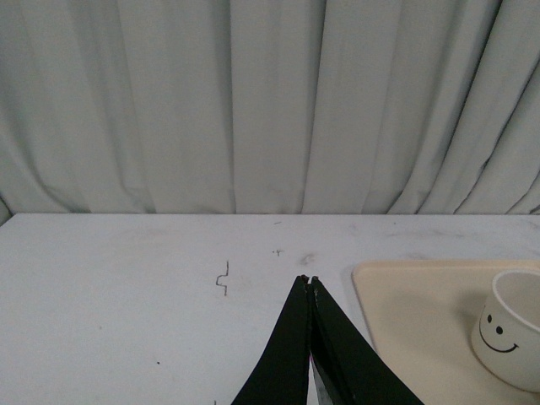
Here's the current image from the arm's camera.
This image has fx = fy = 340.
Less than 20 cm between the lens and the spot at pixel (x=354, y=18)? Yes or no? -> no
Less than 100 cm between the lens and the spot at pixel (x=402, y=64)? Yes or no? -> yes
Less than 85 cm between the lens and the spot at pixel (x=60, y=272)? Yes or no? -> yes
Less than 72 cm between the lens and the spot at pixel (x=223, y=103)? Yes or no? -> yes
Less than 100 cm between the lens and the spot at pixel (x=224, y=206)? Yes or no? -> yes
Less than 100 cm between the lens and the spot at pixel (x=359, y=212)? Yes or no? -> yes
